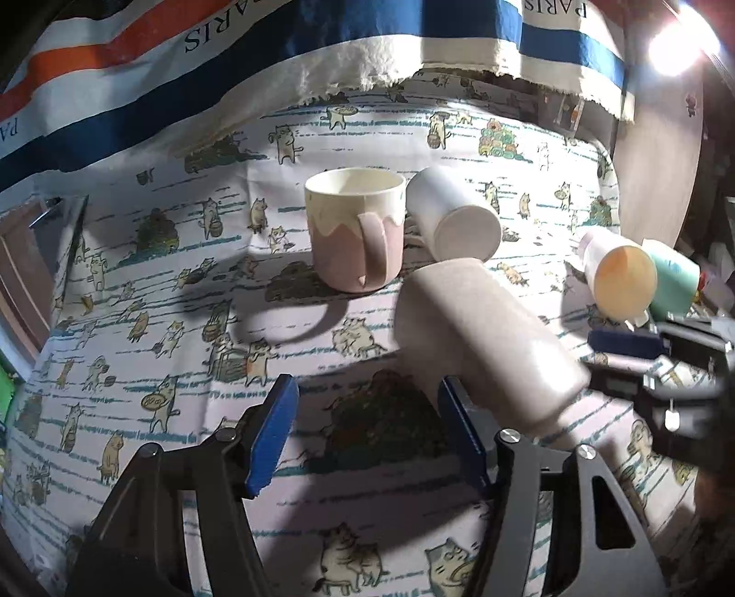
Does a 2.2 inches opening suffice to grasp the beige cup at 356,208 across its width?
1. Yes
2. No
2
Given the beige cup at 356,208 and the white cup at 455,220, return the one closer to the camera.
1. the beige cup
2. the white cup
1
